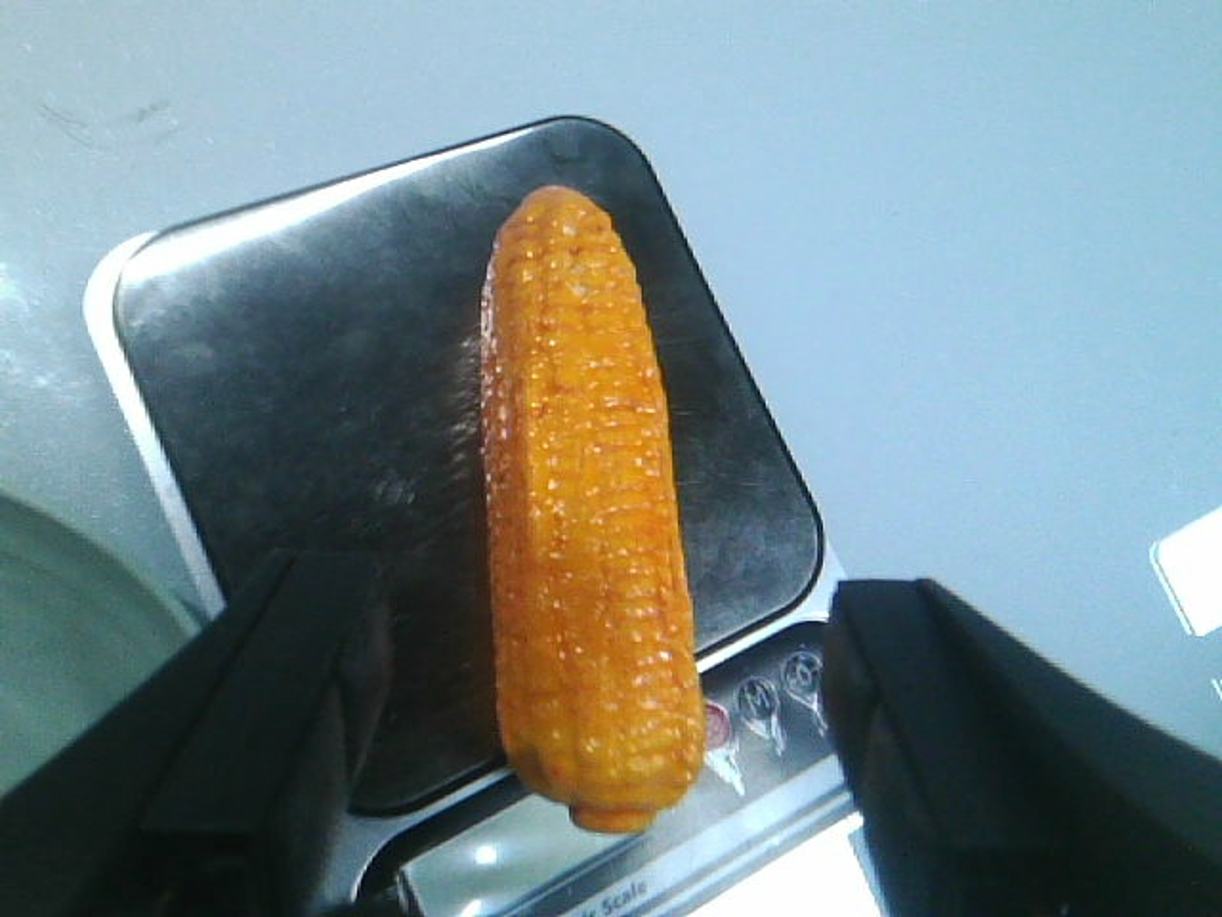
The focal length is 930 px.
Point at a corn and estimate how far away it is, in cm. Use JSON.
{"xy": [600, 705], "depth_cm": 17.4}
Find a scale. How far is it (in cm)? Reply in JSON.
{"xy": [287, 342], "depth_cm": 21.4}
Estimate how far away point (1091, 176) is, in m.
0.34
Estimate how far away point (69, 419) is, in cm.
23.4
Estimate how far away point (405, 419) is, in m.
0.22
